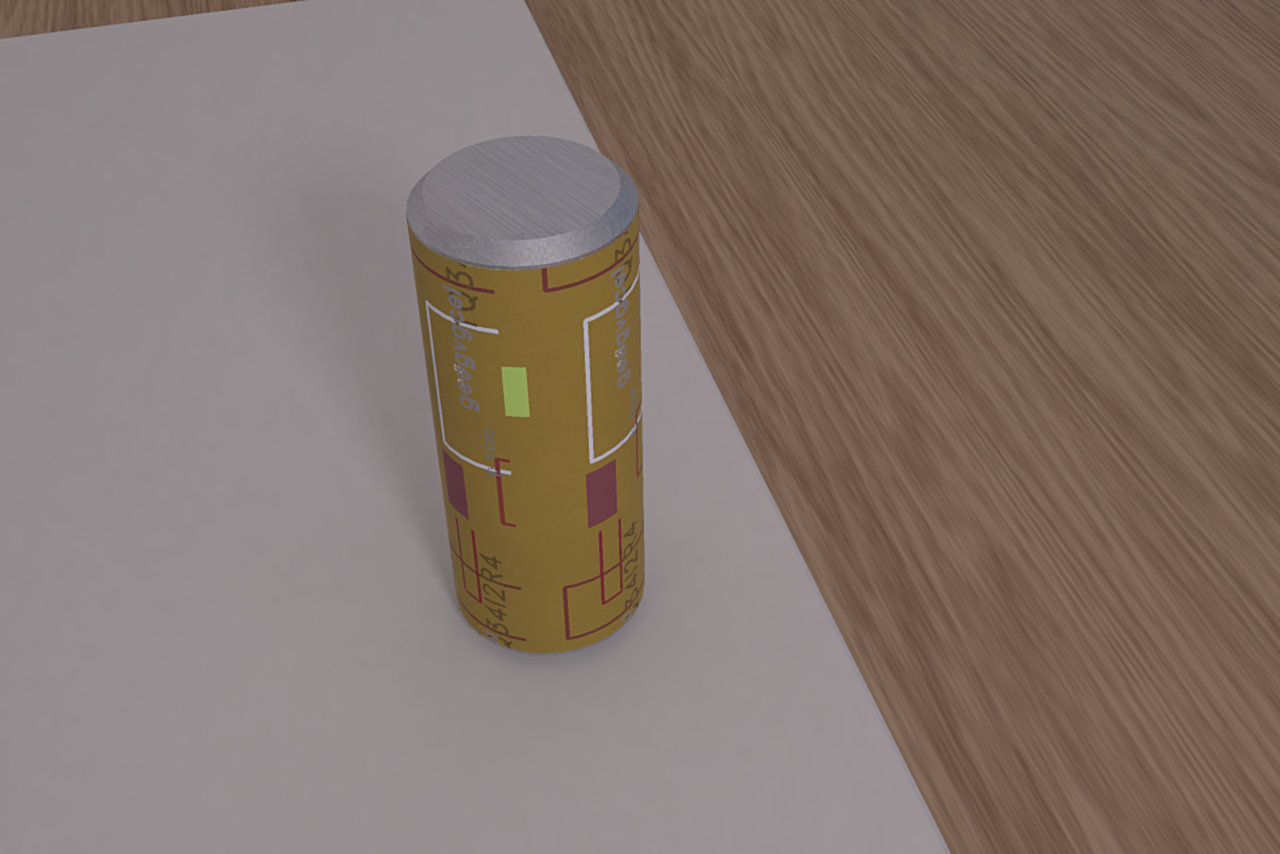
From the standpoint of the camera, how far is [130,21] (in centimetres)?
214.5

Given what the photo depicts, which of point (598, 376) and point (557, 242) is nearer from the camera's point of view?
point (557, 242)

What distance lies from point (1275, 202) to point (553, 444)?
1.595 m

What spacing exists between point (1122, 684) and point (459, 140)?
0.810 metres

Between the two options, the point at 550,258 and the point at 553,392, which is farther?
the point at 553,392

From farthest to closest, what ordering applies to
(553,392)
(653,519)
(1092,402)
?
(1092,402) > (653,519) > (553,392)

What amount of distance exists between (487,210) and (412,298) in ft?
0.690

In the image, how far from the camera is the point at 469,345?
348mm

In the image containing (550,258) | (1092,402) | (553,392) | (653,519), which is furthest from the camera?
(1092,402)

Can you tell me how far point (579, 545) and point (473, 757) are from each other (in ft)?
0.200

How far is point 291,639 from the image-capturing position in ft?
1.388

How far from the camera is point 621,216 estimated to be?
342 millimetres

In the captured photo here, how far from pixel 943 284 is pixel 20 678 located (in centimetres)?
133.5

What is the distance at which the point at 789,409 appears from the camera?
1.481 m

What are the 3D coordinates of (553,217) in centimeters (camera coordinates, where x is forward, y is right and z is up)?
(33.8, -1.9, 4.6)

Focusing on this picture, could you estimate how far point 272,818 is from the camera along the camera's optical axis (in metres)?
0.378

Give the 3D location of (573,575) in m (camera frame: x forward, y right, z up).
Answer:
(0.394, -0.017, -0.038)

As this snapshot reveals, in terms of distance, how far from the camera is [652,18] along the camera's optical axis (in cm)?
213.0

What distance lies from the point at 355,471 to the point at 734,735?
0.153 metres

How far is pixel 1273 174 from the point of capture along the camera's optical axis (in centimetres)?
179.6

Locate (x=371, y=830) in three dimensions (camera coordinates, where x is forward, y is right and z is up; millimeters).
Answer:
(375, -66, -99)

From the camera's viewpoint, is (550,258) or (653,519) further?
(653,519)

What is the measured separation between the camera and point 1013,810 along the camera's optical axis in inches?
44.38
